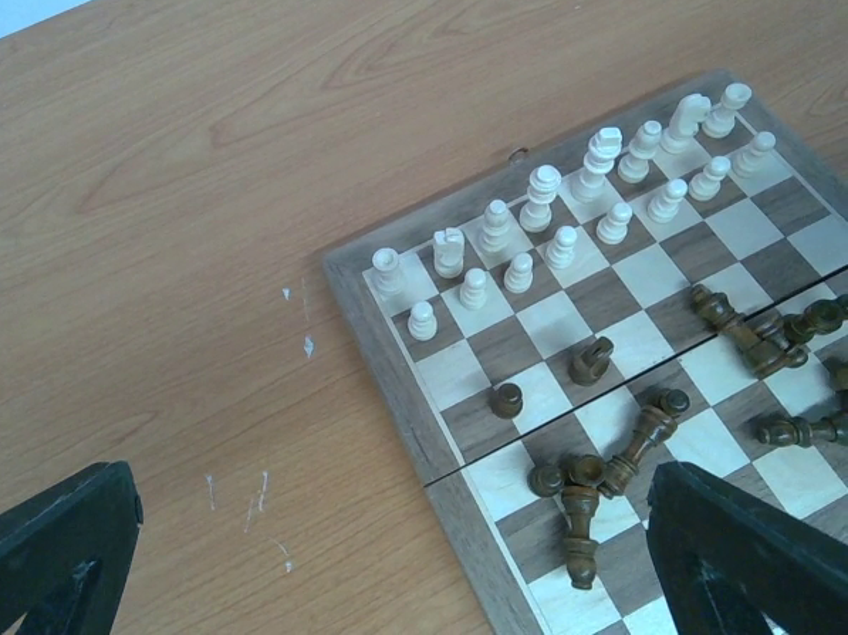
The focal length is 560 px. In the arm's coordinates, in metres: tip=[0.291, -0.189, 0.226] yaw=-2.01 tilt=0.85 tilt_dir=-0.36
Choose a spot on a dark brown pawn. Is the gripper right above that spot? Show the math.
Dark brown pawn: at (590, 364)
Going straight down, the gripper lands at: (428, 525)
Error right in the image ≈ 0.078 m
Error up in the image ≈ 0.069 m
Image right, in the arm's axes = (cos(yaw), sin(yaw)) = (cos(-2.01), sin(-2.01)) = (-0.425, -0.905)
Image up, in the arm's axes = (-sin(yaw), cos(yaw)) = (0.905, -0.425)
Move = error right * image right + error up * image up = 0.078 * (-0.425, -0.905) + 0.069 * (0.905, -0.425) = (0.029, -0.100) m
New position = tip + move = (0.291, -0.189) + (0.029, -0.100) = (0.320, -0.289) m
Length of the move = sqrt(0.029^2 + (-0.100)^2) = 0.104 m
Lined up (within 0.02 m)? 0.104 >= 0.02, so no
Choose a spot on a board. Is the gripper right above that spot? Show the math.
Board: at (764, 243)
Going straight down, the gripper lands at: (428, 525)
Error right in the image ≈ 0.190 m
Error up in the image ≈ 0.143 m
Image right, in the arm's axes = (cos(yaw), sin(yaw)) = (cos(-2.01), sin(-2.01)) = (-0.425, -0.905)
Image up, in the arm's axes = (-sin(yaw), cos(yaw)) = (0.905, -0.425)
Move = error right * image right + error up * image up = 0.190 * (-0.425, -0.905) + 0.143 * (0.905, -0.425) = (0.049, -0.233) m
New position = tip + move = (0.291, -0.189) + (0.049, -0.233) = (0.340, -0.422) m
Length of the move = sqrt(0.049^2 + (-0.233)^2) = 0.238 m
Lined up (within 0.02 m)? 0.238 >= 0.02, so no
